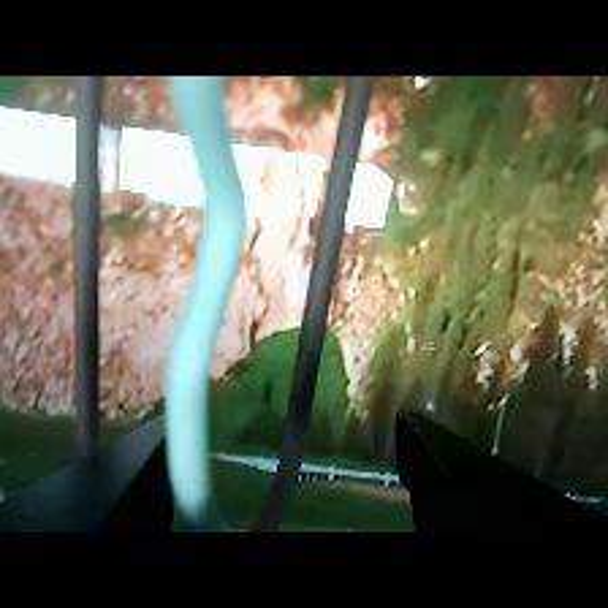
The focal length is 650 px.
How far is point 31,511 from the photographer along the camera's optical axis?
0.103 metres

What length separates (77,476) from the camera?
116 millimetres

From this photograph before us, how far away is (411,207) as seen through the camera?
0.559ft

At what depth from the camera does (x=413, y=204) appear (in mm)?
170

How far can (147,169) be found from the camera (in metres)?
0.169

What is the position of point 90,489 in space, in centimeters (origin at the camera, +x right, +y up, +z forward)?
(-3.3, -2.9, 11.1)

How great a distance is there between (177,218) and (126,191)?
15 millimetres

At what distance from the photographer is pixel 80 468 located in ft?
0.393

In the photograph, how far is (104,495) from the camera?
10.9 centimetres

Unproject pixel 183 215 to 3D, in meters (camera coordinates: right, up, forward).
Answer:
(-0.026, 0.027, 0.171)

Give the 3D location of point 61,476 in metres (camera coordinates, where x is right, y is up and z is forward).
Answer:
(-0.040, -0.028, 0.116)

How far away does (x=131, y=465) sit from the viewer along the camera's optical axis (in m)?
0.122

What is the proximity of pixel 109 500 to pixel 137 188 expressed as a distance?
0.090m

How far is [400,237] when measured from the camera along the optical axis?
173mm
